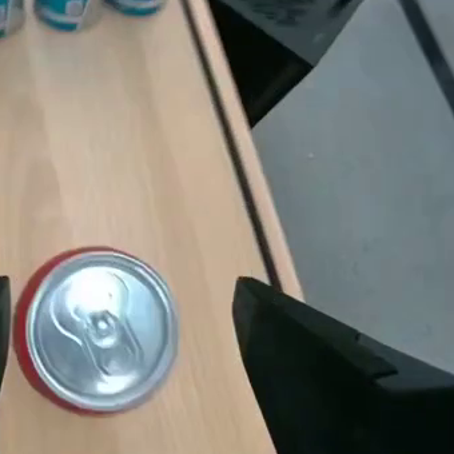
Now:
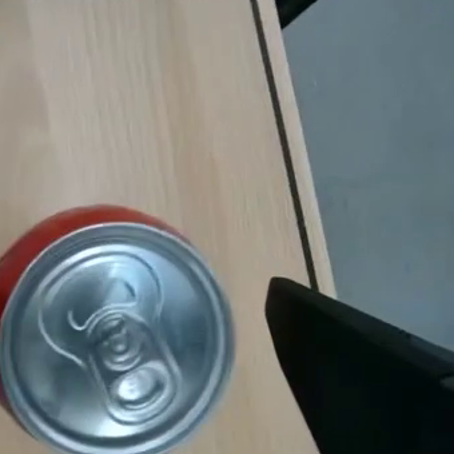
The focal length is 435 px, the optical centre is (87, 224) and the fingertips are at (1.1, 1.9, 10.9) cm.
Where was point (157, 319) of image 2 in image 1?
[127, 310]
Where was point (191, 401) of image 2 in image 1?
[152, 363]
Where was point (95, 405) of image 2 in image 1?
[90, 370]
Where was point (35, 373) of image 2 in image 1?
[51, 350]
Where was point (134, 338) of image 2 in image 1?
[113, 326]
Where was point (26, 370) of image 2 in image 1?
[44, 349]
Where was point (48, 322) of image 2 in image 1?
[58, 315]
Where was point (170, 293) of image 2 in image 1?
[135, 297]
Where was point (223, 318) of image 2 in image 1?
[171, 310]
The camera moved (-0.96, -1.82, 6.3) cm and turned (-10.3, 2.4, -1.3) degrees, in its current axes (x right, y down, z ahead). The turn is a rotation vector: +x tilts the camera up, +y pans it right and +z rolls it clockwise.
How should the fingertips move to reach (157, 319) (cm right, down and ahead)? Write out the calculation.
Match in image 1: (127, 310)
Lens distortion: small
With the camera's turn undone = (127, 310) rotated by (10.3, -2.4, 1.3) degrees = (107, 231)
Parallax in y = 231 − 319 = -88 px
Pixels from centre = 231 − 224 = 7 px
Depth = (focal length × move down − pixels from centre × move ahead) / parallax = (435 × (-1.82) − 7 × 6.3) / (-88) = (-791.7 − 44.1) / (-88) = -835.8 / (-88) = 9.5 cm
Right of the camera = (x − centre x) × depth / focal length = (157 − 87) × 9.5 / 435 = 1.5 cm
Down from the camera = (y − centre y) × depth / focal length = (319 − 224) × 9.5 / 435 = 2.1 cm
From the fingertips = (right, down, depth) − fingertips = (1.5, 2.1, 9.5) − (1.1, 1.9, 10.9) = (0.4, 0.2, -1.4) cm
Between the fingers? yes
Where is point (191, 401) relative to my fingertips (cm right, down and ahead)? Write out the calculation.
Match in image 1: (152, 363)
Lens distortion: small
With the camera's turn undone = (152, 363) rotated by (10.3, -2.4, 1.3) degrees = (129, 281)
Parallax in y = 281 − 401 = -120 px
Pixels from centre = 281 − 224 = 57 px
Depth = (focal length × move down − pixels from centre × move ahead) / parallax = (435 × (-1.82) − 57 × 6.3) / (-120) = (-791.7 − 359.1) / (-120) = -1150.8 / (-120) = 9.6 cm
Right of the camera = (x − centre x) × depth / focal length = (191 − 87) × 9.6 / 435 = 2.3 cm
Down from the camera = (y − centre y) × depth / focal length = (401 − 224) × 9.6 / 435 = 3.9 cm
From the fingertips = (right, down, depth) − fingertips = (2.3, 3.9, 9.6) − (1.1, 1.9, 10.9) = (1.2, 2.0, -1.3) cm
Between the fingers? maybe
